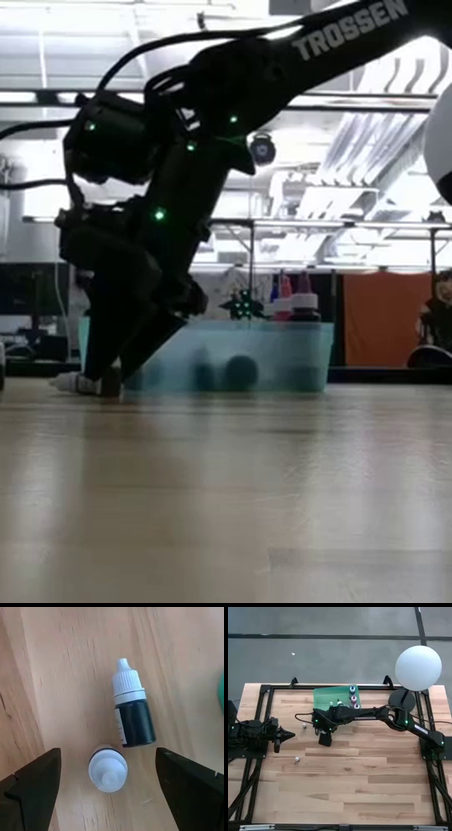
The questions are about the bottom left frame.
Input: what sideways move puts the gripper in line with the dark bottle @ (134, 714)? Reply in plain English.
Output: The lateral shift required before the jaws line up with the dark bottle @ (134, 714) is 0.012 m to the right.
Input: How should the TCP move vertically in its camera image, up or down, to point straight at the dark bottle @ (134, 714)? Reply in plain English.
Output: In the camera picture, the jaws need to travel toward the dark bottle @ (134, 714) by going up.
